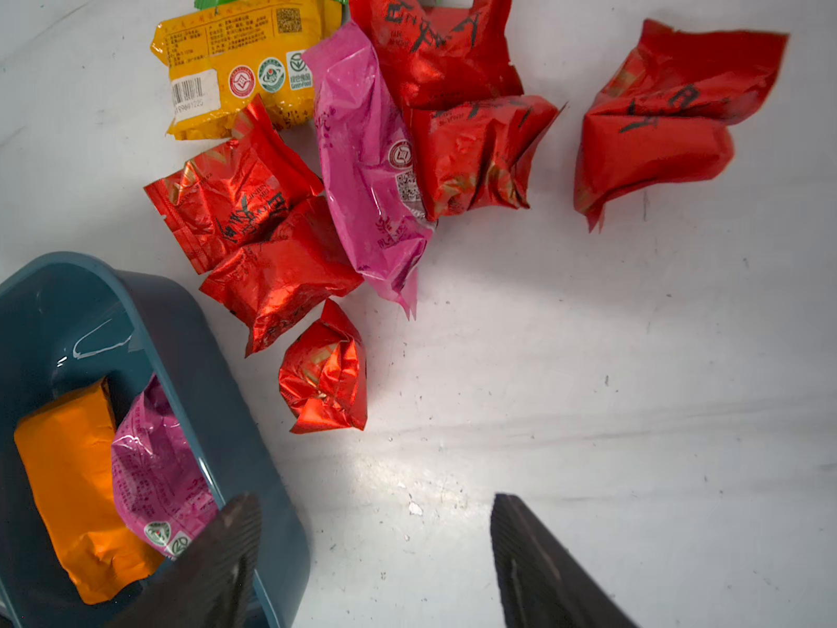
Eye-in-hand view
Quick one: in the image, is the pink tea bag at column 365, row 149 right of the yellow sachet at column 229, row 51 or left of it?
right
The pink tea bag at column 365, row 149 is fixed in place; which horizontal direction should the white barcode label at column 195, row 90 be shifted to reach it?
right
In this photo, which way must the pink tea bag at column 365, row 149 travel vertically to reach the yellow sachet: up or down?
up
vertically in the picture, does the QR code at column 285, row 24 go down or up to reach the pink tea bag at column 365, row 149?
down
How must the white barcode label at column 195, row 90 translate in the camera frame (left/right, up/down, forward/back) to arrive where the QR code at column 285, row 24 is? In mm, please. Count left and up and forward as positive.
[-53, 25, -11]
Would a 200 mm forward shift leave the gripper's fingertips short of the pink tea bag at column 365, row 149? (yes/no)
No.
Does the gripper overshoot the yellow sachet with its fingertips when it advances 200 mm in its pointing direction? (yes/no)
Yes.
